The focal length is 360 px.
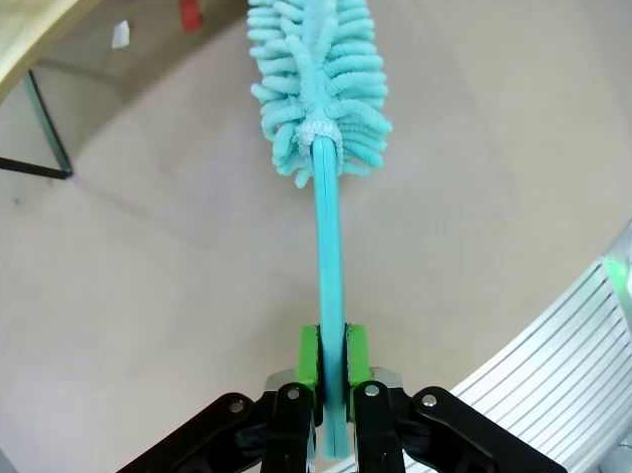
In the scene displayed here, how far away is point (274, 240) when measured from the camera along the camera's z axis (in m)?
0.313

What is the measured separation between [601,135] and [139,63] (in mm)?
504

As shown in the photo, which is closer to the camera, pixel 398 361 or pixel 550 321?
pixel 398 361

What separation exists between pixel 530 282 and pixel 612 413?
1.594ft

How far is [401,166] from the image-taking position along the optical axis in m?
0.312

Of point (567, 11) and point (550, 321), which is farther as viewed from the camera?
point (550, 321)

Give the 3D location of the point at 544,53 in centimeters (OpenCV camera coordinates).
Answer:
(25.0, -20.3, 30.9)

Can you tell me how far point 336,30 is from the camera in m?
0.146

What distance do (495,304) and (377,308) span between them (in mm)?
116

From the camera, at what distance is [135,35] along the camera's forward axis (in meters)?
0.310

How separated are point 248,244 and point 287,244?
0.112ft

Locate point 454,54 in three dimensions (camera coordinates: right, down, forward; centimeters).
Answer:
(13.5, -17.9, 31.0)

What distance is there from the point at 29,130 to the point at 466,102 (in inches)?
18.45

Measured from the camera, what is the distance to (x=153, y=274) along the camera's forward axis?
31.4 centimetres

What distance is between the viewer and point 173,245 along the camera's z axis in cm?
31.3

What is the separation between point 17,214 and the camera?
1.022 feet

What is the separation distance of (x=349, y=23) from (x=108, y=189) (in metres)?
0.276

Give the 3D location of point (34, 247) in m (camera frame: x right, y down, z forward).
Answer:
(-0.306, 0.010, 0.313)

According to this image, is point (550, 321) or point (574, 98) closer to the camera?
point (574, 98)

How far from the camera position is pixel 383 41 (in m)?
0.309

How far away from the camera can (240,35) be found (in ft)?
1.015
